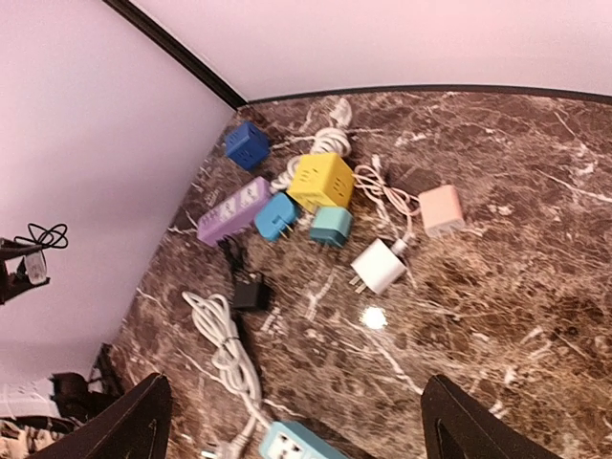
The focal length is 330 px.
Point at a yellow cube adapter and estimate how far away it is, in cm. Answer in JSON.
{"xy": [323, 181], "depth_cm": 38.6}
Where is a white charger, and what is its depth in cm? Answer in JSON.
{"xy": [377, 267], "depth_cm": 33.0}
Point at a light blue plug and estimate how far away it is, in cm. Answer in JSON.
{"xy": [288, 440], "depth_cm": 29.2}
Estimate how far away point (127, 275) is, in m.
0.717
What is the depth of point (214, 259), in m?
0.555
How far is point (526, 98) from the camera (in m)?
0.320
